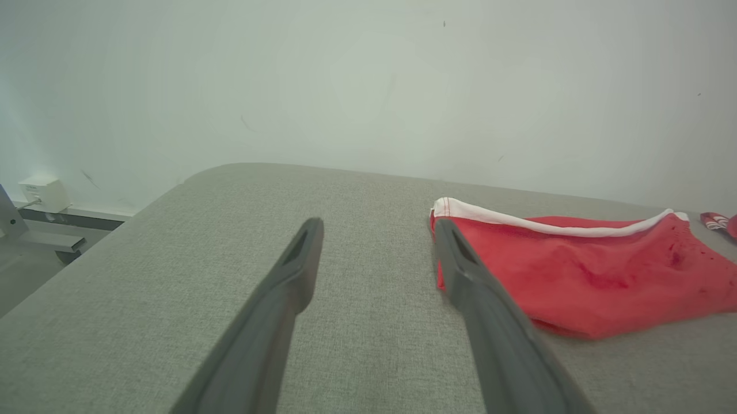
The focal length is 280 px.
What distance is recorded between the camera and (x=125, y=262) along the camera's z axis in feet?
0.872

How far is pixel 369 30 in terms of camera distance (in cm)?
52.5

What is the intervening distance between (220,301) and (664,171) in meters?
0.916

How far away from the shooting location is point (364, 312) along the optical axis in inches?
8.95

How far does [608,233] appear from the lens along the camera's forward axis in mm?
296

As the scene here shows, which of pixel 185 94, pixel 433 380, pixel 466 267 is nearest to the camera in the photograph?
pixel 466 267

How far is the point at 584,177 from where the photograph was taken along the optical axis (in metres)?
0.640

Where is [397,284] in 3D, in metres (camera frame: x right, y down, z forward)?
(0.026, 0.076, 0.251)

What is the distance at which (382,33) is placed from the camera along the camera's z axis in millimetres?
527

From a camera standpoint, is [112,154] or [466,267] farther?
[112,154]

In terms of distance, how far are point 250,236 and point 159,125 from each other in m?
0.534

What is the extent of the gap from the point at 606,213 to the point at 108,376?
0.598 m

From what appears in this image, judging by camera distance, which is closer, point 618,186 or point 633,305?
point 633,305

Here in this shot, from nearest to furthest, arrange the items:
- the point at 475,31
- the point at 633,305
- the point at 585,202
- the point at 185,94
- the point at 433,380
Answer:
the point at 433,380 < the point at 633,305 < the point at 585,202 < the point at 475,31 < the point at 185,94

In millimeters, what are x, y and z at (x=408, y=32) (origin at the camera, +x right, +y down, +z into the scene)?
(77, -316, 523)

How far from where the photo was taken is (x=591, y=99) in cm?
56.1

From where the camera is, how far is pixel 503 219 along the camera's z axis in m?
0.301

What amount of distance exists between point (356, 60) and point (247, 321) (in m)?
0.572

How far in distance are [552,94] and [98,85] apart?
0.986 metres

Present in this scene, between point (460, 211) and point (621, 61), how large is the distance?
0.532 metres

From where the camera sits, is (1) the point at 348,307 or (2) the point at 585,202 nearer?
(1) the point at 348,307

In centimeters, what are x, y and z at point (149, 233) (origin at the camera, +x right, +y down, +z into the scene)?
(-24.3, 3.8, 30.6)

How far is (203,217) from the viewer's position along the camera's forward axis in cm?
33.1
